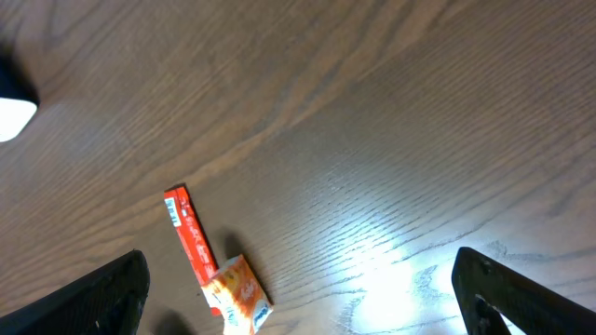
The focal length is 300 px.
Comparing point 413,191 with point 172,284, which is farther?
point 172,284

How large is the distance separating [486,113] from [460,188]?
0.065 metres

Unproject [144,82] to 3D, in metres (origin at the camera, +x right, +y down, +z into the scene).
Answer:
(-0.162, -0.090, 0.323)

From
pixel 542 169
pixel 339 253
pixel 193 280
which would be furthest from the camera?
pixel 193 280

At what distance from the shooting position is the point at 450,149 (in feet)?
0.829

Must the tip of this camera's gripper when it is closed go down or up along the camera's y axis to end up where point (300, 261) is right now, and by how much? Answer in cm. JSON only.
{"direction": "down", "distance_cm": 6.6}

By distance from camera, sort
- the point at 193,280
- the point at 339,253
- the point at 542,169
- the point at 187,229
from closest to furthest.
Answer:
the point at 542,169 < the point at 339,253 < the point at 187,229 < the point at 193,280

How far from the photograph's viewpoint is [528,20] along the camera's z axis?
21.8 cm

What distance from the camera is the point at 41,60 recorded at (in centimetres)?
35.9

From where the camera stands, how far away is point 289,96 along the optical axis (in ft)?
0.922

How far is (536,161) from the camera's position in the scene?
9.32 inches

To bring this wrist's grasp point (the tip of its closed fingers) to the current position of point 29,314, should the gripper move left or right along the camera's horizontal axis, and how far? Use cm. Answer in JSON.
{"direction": "left", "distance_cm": 5.2}

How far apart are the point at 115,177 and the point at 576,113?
0.454 meters

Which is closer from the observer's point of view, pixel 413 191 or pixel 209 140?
pixel 413 191

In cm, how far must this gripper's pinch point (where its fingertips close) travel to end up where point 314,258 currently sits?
22.7

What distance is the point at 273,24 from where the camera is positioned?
10.66 inches

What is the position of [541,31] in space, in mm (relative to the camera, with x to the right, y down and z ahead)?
(179, -98, 217)

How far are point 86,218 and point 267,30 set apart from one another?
340 mm

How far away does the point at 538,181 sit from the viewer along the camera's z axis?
239mm

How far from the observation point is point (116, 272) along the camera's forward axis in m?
0.080

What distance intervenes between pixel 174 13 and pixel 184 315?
0.354 m

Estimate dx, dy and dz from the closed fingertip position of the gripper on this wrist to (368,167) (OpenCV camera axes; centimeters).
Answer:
(6.7, -3.3, 18.1)

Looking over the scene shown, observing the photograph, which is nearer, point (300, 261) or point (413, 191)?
point (413, 191)

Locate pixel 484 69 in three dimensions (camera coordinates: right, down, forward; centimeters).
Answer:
(14.7, -7.5, 23.3)

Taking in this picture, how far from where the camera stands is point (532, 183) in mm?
241

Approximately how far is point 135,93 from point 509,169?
370 millimetres

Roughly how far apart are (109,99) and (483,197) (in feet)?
1.298
